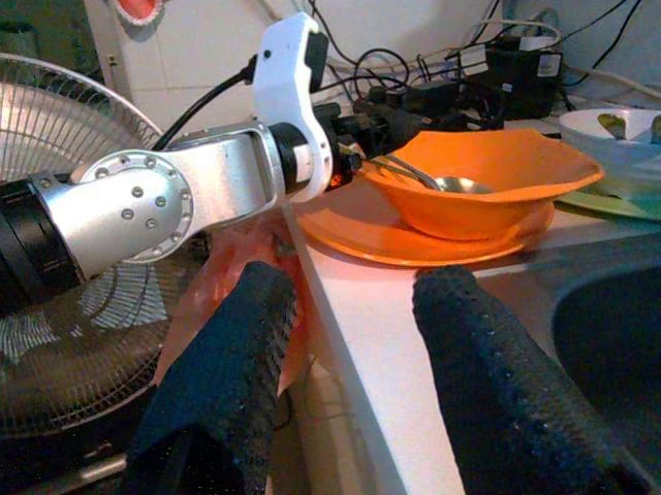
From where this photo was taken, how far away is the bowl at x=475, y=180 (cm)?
38.8 cm
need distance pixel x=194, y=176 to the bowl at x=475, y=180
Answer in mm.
264 mm
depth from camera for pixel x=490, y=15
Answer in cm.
86.2 cm
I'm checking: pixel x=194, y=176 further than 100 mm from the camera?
yes
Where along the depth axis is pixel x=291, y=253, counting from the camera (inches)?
20.8 in
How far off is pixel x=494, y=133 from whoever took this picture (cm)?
40.2 cm
